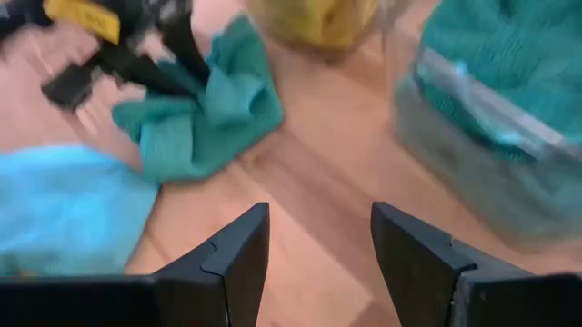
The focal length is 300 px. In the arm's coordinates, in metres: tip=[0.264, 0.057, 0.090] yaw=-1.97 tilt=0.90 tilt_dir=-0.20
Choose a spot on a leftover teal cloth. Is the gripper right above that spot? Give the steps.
Leftover teal cloth: pixel (191, 134)
Where the gripper would land: (348, 268)
Gap right in the picture: about -0.128 m
Gap up in the picture: about 0.116 m
Picture right, in the arm's axes = (cos(yaw), sin(yaw)) = (cos(-1.97), sin(-1.97)) = (-0.389, -0.921)
Picture up, in the arm's axes = (-sin(yaw), cos(yaw)) = (0.921, -0.389)
Move = gap right * picture right + gap up * picture up = -0.128 * (-0.389, -0.921) + 0.116 * (0.921, -0.389) = (0.157, 0.073) m
Goal = tip + move = (0.264, 0.057) + (0.157, 0.073) = (0.421, 0.130) m
Distance to move = sqrt(0.157^2 + 0.073^2) = 0.173 m
Lined up (within 0.02 m)? 0.173 >= 0.02, so no
